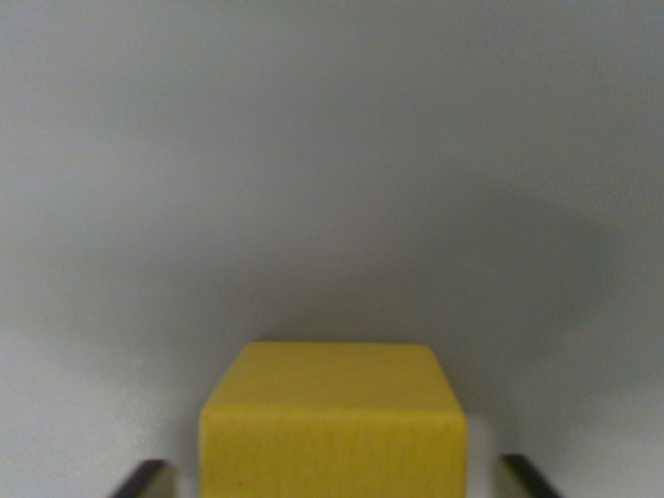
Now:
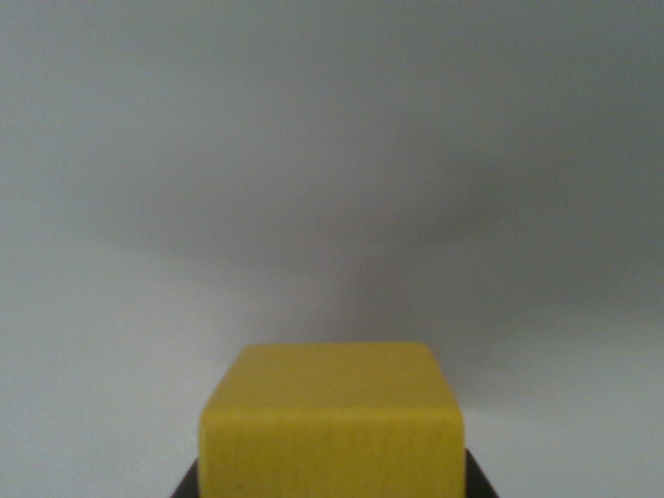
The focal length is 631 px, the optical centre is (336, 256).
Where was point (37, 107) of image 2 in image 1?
out of view
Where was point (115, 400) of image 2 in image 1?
[50, 388]
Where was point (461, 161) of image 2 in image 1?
[484, 82]
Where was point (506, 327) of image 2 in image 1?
[539, 295]
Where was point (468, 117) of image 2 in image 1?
[494, 25]
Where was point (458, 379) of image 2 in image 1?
[477, 361]
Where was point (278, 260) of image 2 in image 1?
[252, 211]
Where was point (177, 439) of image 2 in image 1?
[128, 436]
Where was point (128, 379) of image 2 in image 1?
[65, 361]
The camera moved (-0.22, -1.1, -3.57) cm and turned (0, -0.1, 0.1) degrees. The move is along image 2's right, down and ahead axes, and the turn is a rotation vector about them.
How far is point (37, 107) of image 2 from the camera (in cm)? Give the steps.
In image 1: out of view, so can't triangulate
Depth by eye ≈ 16.9 cm
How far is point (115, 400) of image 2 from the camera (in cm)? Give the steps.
In image 1: (50, 388)
Lens distortion: small
Corrected for the turn = (50, 388) rotated by (0, 0.1, -0.1) degrees = (52, 388)
Shift in x = 52 - 115 = -63 px
Pixels from centre = 52 - 336 = -284 px
Depth = (focal length * move right - pixels from centre * move ahead) / shift = (631 * (-0.22) - (-284) * (-3.57)) / (-63) = (-138.82 - 1013.88) / (-63) = -1152.7 / (-63) = 18.3 cm
